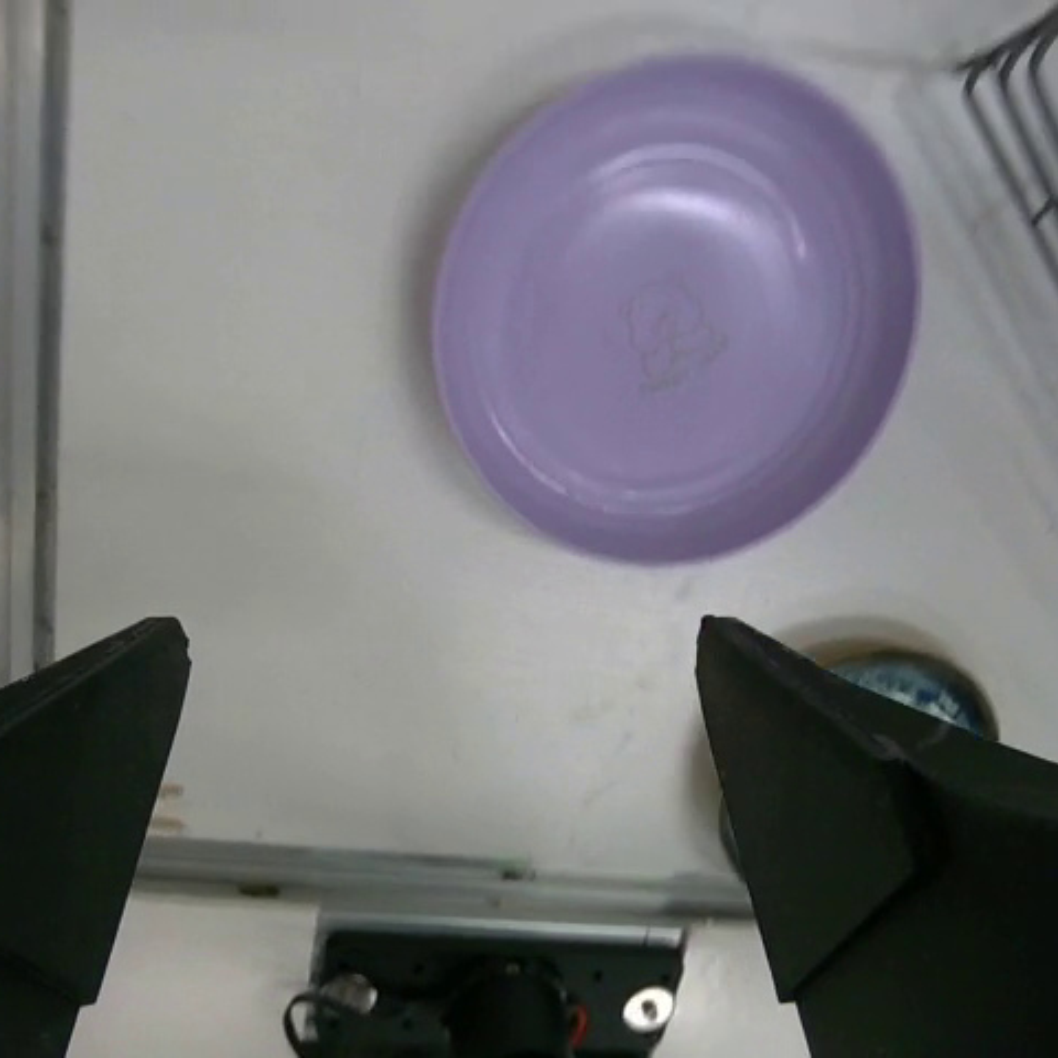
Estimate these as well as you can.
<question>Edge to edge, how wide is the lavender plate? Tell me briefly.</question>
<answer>Around 195 mm across.</answer>
